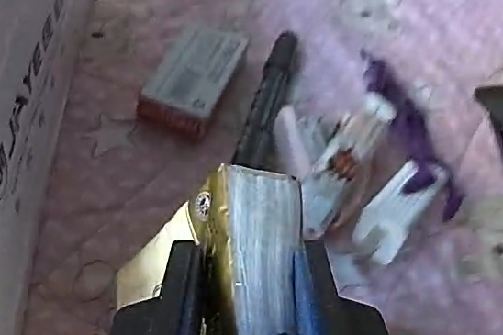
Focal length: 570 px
<question>If a robot asked for the rightmost of the white charger and the yellow tissue pack picked the white charger, did it make a mistake?</question>
<answer>No.</answer>
<question>Of left or right, which half of the picture lacks the white tube?</question>
<answer>Left.</answer>
<question>Would a robot that believes the white charger is further left than the yellow tissue pack in this view be mistaken?</question>
<answer>Yes.</answer>
<question>In a depth image where larger numbers mean farther from the camera, which would have the larger value, the white tube or the yellow tissue pack?</question>
<answer>The white tube.</answer>
<question>If a fog effect that thickens with distance were added to this image, which of the yellow tissue pack or the white tube would stay more clearly visible?</question>
<answer>The yellow tissue pack.</answer>
<question>If you ran np.fliplr on the photo, which side would the white tube appear on, left or right?</question>
<answer>Left.</answer>
